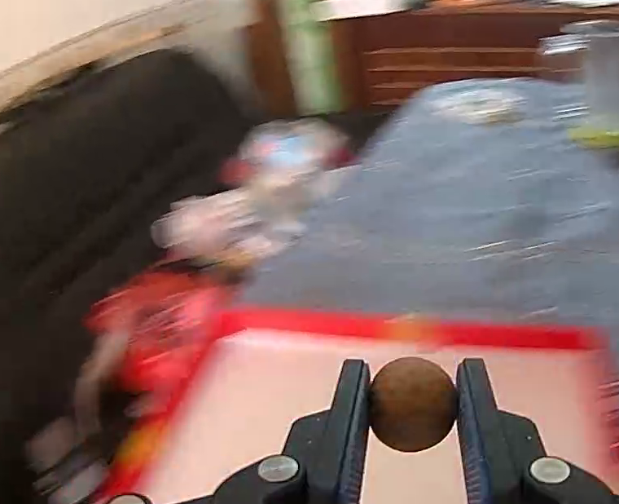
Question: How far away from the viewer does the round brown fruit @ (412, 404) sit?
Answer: 0.115m

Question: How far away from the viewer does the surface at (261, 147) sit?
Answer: 1.119m

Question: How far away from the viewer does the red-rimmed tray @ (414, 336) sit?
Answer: 0.321m

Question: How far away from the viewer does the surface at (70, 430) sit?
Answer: 0.629m

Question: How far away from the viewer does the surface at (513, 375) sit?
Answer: 0.296m

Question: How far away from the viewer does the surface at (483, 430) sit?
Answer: 0.093m

